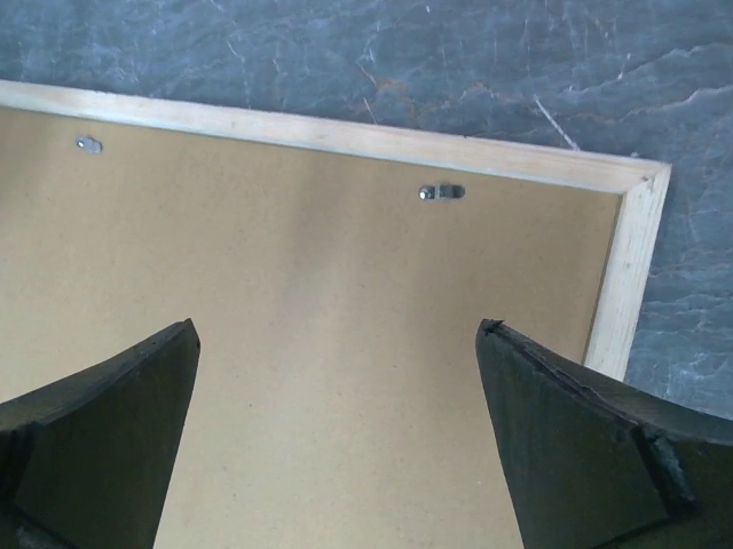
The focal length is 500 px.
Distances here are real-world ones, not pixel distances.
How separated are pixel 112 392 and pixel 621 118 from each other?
0.25 metres

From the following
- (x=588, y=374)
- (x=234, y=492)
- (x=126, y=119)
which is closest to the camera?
(x=588, y=374)

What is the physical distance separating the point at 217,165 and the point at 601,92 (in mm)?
214

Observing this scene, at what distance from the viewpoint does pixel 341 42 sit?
0.919 ft

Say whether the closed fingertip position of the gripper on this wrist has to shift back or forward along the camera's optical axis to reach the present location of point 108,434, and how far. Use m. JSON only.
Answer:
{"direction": "back", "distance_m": 0.059}

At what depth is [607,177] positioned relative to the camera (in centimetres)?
24.3

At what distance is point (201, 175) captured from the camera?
301 mm

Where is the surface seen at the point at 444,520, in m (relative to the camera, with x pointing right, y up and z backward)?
(0.041, -0.130, -0.261)

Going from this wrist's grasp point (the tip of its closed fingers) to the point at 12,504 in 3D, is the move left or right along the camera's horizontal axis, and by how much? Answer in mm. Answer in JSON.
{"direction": "left", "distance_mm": 38}

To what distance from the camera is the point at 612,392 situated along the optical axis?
92 mm

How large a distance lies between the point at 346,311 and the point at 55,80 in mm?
265

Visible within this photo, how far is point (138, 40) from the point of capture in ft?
1.03

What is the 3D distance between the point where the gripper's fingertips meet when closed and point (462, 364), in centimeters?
12.9

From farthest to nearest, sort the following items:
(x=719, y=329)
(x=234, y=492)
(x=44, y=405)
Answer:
1. (x=234, y=492)
2. (x=719, y=329)
3. (x=44, y=405)

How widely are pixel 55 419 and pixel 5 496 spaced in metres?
0.01

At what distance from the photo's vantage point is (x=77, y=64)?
0.33 metres

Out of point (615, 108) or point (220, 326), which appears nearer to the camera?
point (615, 108)

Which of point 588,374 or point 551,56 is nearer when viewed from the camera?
point 588,374

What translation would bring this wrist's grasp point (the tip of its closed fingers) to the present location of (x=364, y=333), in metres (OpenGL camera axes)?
(0.008, -0.015, -0.125)

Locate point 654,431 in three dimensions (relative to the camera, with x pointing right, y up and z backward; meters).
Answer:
(0.040, -0.022, -0.070)

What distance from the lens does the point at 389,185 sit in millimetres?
272

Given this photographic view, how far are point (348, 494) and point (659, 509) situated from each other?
0.23m

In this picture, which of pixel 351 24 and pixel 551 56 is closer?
pixel 551 56

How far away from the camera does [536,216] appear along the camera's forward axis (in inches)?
9.95

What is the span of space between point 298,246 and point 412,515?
0.525 ft

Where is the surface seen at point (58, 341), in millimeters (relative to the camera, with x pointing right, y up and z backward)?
(-205, -45, -318)

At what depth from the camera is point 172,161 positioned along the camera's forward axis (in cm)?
30.7
